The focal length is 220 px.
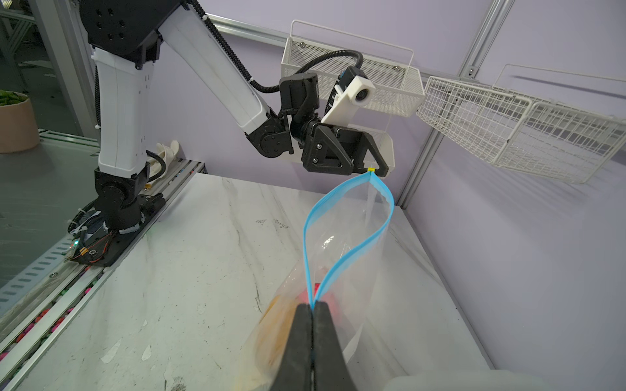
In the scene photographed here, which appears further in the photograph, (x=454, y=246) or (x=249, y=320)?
(x=454, y=246)

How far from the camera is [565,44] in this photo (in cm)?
38.5

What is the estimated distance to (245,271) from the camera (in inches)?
17.96

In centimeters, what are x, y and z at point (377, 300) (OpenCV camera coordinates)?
(14.4, 22.2, 46.6)

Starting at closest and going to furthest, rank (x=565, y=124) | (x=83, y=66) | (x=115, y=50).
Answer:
(x=115, y=50) < (x=565, y=124) < (x=83, y=66)

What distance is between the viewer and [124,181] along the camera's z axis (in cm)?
40.4

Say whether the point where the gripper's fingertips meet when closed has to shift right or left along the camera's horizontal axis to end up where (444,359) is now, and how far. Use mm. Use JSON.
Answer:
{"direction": "right", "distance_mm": 246}

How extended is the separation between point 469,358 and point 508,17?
2.315ft

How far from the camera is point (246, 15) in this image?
0.542 metres

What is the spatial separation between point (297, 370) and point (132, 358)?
0.396 metres

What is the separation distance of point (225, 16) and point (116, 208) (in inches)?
18.98

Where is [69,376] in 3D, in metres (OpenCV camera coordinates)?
(-0.312, 0.229, 0.284)

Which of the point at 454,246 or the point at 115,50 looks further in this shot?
the point at 454,246

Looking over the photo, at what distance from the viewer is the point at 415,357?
0.389 meters

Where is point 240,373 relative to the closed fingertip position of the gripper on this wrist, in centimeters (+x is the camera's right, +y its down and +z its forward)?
(-9.8, 19.9, 22.1)

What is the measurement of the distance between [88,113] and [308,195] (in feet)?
2.341

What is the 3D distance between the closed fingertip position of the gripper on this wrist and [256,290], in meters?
0.374

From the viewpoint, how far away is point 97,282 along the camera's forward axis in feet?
1.265

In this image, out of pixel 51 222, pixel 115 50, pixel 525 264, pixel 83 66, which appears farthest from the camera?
pixel 83 66

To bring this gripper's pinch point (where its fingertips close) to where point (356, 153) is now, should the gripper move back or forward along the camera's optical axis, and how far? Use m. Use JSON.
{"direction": "forward", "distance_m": 0.279}

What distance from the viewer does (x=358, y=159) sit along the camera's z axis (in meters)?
0.370

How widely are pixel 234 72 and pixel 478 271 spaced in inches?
24.34

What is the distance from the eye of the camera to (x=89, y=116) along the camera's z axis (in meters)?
0.671

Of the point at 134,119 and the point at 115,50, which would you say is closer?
the point at 115,50

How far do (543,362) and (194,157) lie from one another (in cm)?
93.7

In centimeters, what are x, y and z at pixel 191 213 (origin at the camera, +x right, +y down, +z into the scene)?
(-30.0, 5.7, 55.8)

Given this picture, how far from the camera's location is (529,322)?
1.237ft
